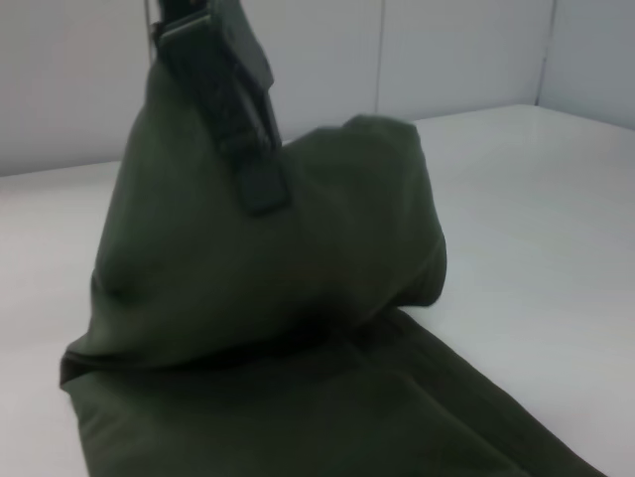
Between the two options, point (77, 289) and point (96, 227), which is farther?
point (96, 227)

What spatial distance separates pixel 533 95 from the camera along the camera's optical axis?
1229mm

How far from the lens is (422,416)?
0.377 meters

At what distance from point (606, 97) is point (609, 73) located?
0.043m

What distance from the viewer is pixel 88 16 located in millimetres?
791

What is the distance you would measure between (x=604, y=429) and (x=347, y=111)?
2.502 ft

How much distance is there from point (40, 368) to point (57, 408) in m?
0.050

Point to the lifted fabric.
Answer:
(267,268)

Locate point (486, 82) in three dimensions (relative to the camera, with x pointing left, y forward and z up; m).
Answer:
(-0.315, 1.166, 0.303)

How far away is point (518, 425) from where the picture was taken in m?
0.374

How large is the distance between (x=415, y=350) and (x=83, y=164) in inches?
23.95

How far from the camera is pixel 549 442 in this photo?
1.185 ft

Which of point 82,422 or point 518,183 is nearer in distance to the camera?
point 82,422

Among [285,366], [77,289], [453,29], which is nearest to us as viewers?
[285,366]

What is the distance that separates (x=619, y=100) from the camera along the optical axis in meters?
1.073

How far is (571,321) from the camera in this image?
49.0 cm

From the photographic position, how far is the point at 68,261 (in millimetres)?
573

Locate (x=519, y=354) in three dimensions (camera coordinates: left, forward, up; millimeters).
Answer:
(-145, 447, -84)
